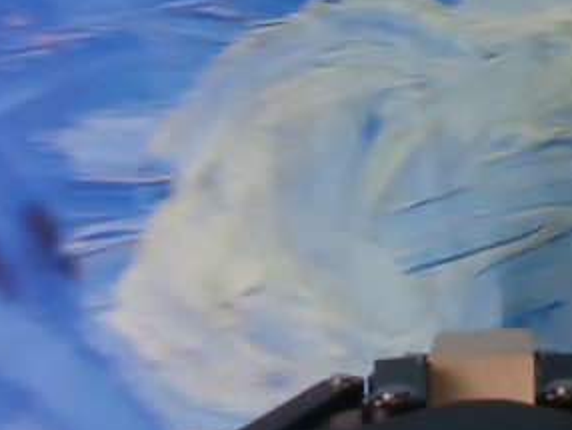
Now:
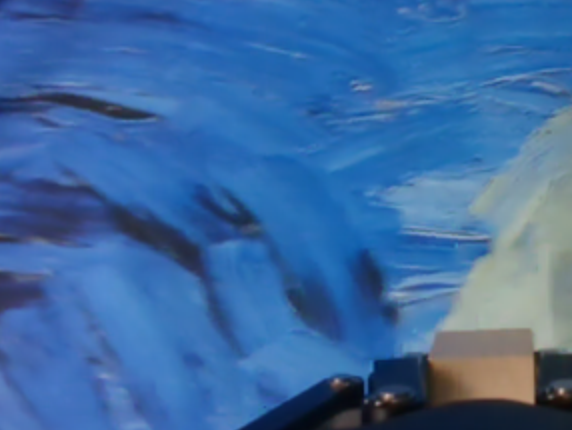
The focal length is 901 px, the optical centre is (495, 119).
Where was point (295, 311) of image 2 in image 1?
out of view
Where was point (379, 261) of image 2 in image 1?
[53, 210]
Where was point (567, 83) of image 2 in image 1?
[241, 6]
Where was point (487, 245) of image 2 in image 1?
[168, 186]
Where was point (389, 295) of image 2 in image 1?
[65, 246]
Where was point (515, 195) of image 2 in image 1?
[194, 130]
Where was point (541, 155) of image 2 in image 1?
[218, 86]
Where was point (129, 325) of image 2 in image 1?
out of view
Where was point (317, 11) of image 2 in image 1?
out of view
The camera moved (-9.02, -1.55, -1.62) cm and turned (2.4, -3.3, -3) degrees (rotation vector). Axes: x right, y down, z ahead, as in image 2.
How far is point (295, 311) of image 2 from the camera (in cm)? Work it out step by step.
Match in image 1: out of view, so can't triangulate
Depth by eye ~ 32.9 cm
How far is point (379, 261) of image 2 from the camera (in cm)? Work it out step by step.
Match in image 1: (53, 210)
Lens distortion: small
Without the rotation = (53, 210) rotated by (-2.4, 3.3, 3) degrees = (109, 224)
Shift in x = 109 - 379 = -270 px
Pixels from centre = 109 - 495 = -386 px
Depth = (focal length * move right - pixels from centre * move ahead) / shift = (901 * (-9.02) - (-386) * (-1.62)) / (-270) = (-8127.02 - 625.32) / (-270) = -8752.34 / (-270) = 32.4 cm
